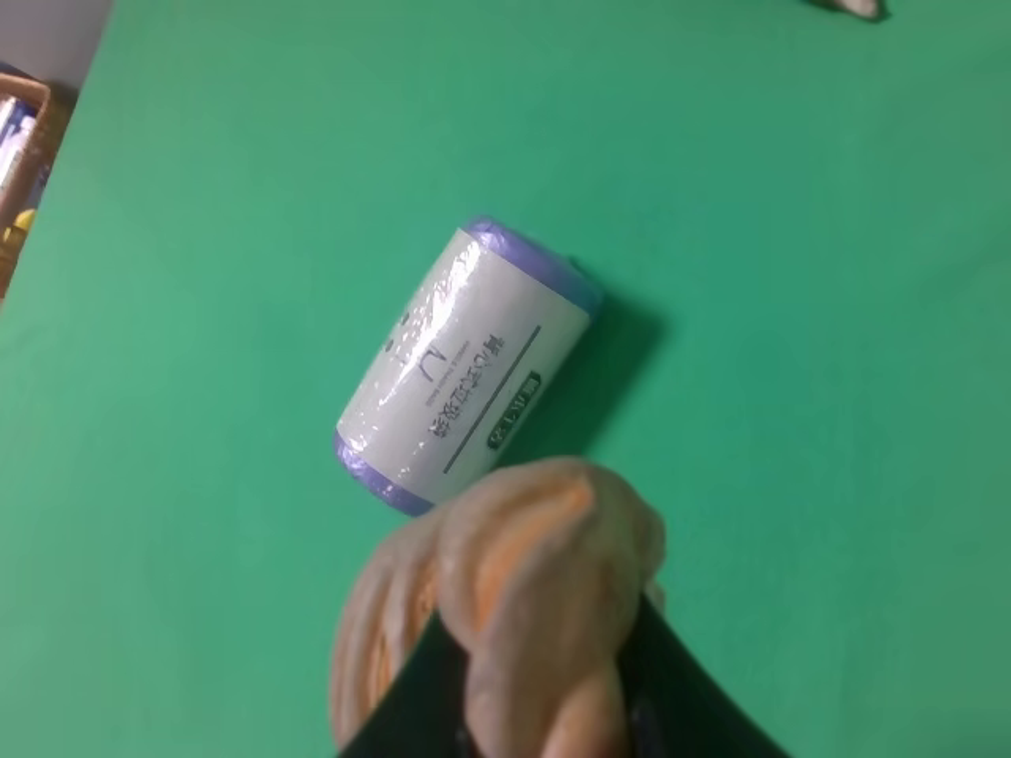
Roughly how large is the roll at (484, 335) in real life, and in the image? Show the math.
Actual span ≈ 11.3 cm
Opposite edges: (378, 495), (542, 248)
Span in the image = √((542 − 378)² + (495 − 248)²) = 296 px
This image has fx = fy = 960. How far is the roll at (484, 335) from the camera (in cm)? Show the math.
Depth = focal length × actual span / span in the image = 960 × 11.3 / 296 = 36.6 cm
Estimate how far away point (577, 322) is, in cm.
37.2
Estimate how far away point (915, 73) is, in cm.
35.2
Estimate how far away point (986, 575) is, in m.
0.287
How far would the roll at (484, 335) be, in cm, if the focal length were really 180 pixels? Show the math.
Depth = focal length × actual span / span in the image = 180 × 11.3 / 296 = 6.9 cm
